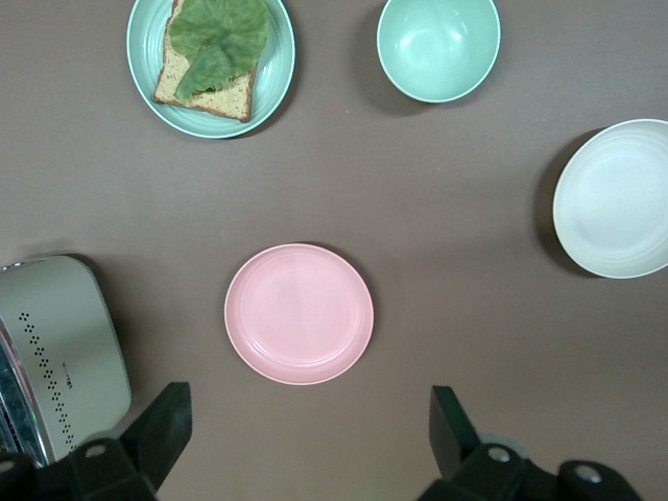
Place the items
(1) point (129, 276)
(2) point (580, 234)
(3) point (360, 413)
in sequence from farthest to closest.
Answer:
(3) point (360, 413) > (1) point (129, 276) > (2) point (580, 234)

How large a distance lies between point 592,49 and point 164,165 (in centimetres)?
55.1

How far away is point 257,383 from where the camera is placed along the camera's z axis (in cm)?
58.1

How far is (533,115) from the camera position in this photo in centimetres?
50.3

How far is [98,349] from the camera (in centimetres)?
50.7

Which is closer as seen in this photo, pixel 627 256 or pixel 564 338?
pixel 627 256

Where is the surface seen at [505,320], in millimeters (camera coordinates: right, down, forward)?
(232, 91, 555)

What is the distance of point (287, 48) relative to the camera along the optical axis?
0.48 meters

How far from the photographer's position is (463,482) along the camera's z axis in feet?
0.31

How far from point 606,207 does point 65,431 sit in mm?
692

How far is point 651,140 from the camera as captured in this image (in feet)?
1.61

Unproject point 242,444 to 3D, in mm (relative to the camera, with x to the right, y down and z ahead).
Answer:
(-141, 282, 600)

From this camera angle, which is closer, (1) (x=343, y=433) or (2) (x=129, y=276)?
(2) (x=129, y=276)

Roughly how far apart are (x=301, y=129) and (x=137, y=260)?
282 millimetres

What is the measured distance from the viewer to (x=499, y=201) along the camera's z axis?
52.4cm

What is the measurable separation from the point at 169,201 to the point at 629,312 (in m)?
0.64

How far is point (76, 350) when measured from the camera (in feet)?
1.54
